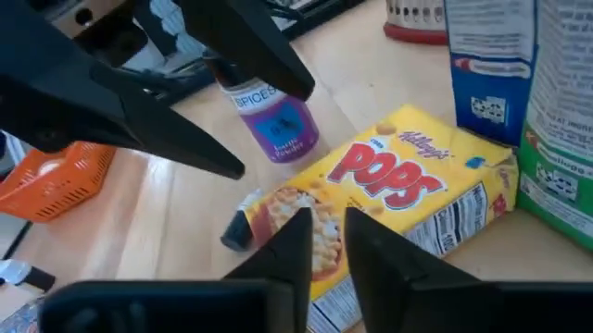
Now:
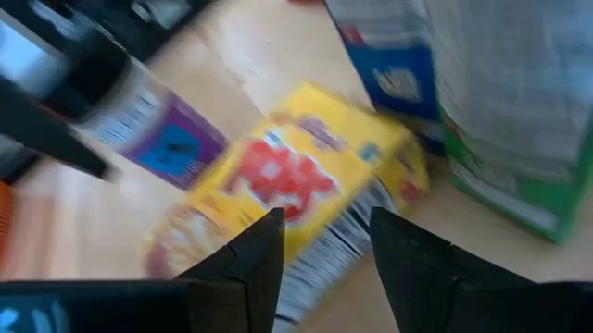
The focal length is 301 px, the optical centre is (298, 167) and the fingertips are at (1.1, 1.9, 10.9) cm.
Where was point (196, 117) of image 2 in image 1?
[304, 106]
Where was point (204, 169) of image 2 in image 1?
[301, 150]
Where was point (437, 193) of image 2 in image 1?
[516, 213]
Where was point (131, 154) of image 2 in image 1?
[251, 119]
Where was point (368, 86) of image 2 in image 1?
[461, 111]
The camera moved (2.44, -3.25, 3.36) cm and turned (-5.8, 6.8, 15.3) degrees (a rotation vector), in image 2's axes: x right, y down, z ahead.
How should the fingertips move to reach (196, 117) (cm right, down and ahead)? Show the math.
Match in image 1: (304, 106)
Lens distortion: small
Without the rotation = (304, 106) rotated by (5.8, -6.8, -15.3) degrees = (247, 79)
Disparity in x = 247 - 196 = 51 px
Pixels from centre = 247 - 298 = -51 px
Depth = (focal length × move right - pixels from centre × move ahead) / disparity = (301 × 2.44 - (-51) × 3.36) / 51 = (734.44 - (-171.36)) / 51 = 905.8 / 51 = 17.8 cm
Right of the camera = (x - centre x) × depth / focal length = (196 - 298) × 17.8 / 301 = -6.0 cm
Down from the camera = (y - centre y) × depth / focal length = (117 - 167) × 17.8 / 301 = -3.0 cm
From the fingertips = (right, down, depth) - fingertips = (-6.0, -3.0, 17.8) - (1.1, 1.9, 10.9) = (-7.1, -4.9, 6.9) cm
If I closed now, would that point be between the fingertips? no
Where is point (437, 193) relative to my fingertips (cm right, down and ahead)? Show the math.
Match in image 1: (516, 213)
Lens distortion: small
Without the rotation = (516, 213) rotated by (5.8, -6.8, -15.3) degrees = (466, 130)
Disparity in y = 130 - 193 = -63 px
Pixels from centre = 130 - 167 = -37 px
Depth = (focal length × move down - pixels from centre × move ahead) / disparity = (301 × (-3.25) - (-37) × 3.36) / (-63) = (-978.25 - (-124.32)) / (-63) = -853.93 / (-63) = 13.6 cm
Right of the camera = (x - centre x) × depth / focal length = (437 - 298) × 13.6 / 301 = 6.3 cm
Down from the camera = (y - centre y) × depth / focal length = (193 - 167) × 13.6 / 301 = 1.2 cm
From the fingertips = (right, down, depth) - fingertips = (6.3, 1.2, 13.6) - (1.1, 1.9, 10.9) = (5.2, -0.7, 2.7) cm
If I closed now, would that point be between the fingertips? no
